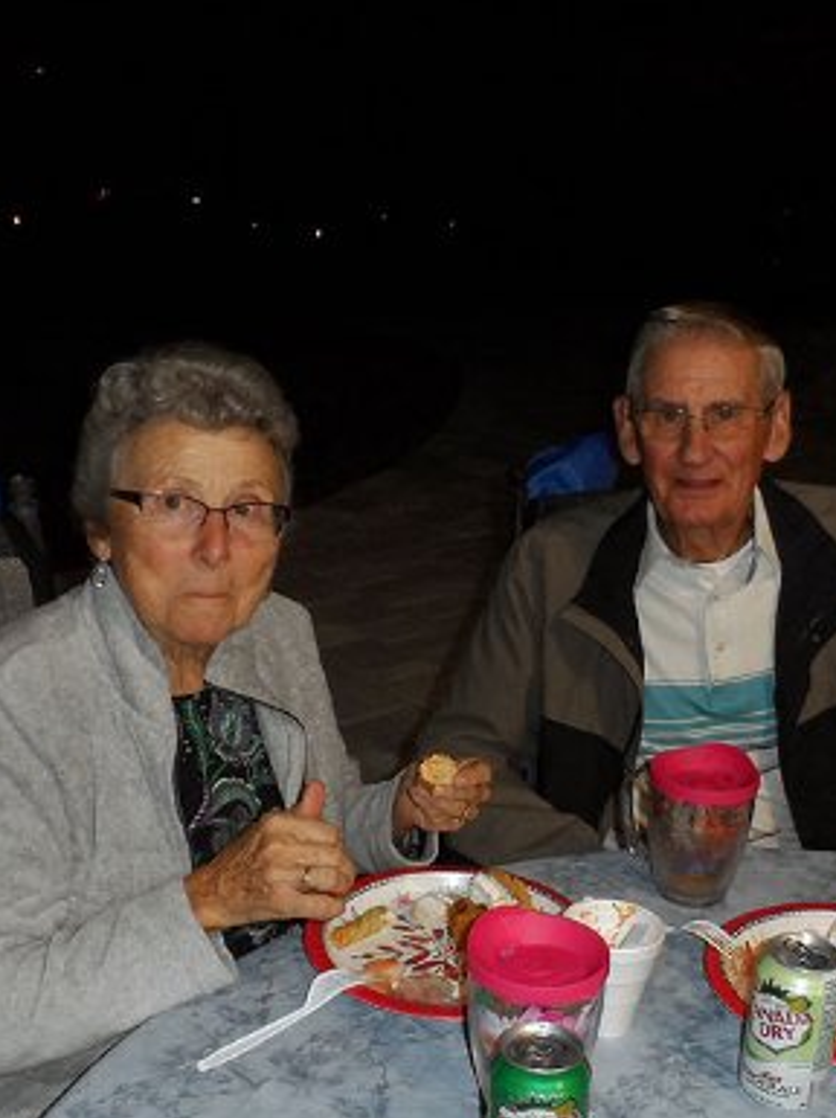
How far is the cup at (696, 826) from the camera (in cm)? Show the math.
Edges: (696, 745), (696, 907)
Real span ≈ 15.8 cm
Span in pixels = 907 − 745 = 162 px
Focal length ≈ 1290 px
Distance = focal length × real span / span in pixels = 1290 × 15.8 / 162 = 125.8 cm
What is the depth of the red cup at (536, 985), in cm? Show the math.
Edges: (484, 912), (484, 1090)
Real span ≈ 13.0 cm
Span in pixels = 1090 − 912 = 178 px
Distance = focal length × real span / span in pixels = 1290 × 13.0 / 178 = 94.2 cm
